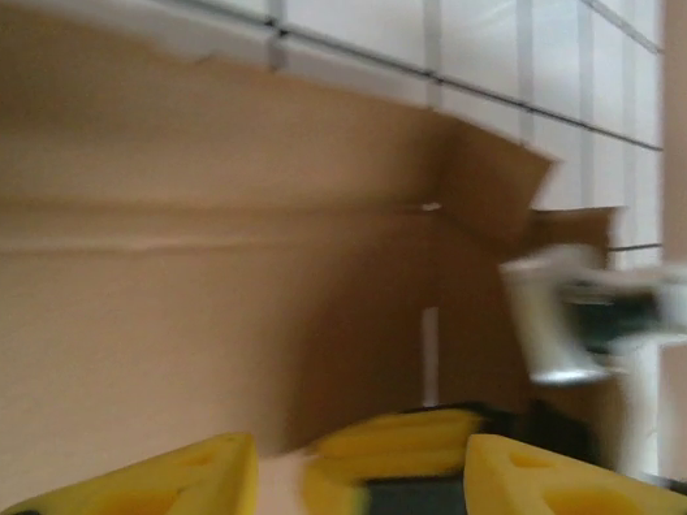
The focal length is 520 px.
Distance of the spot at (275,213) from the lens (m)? Roughly 0.199 m.
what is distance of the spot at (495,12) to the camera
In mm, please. 309 mm.
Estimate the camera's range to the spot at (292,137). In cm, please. 20.5 cm or so.
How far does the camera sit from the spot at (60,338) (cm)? It's roughly 14.8 cm from the lens.
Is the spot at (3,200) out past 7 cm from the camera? yes
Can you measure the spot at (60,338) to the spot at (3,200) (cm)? Somewhere around 4.1 cm.
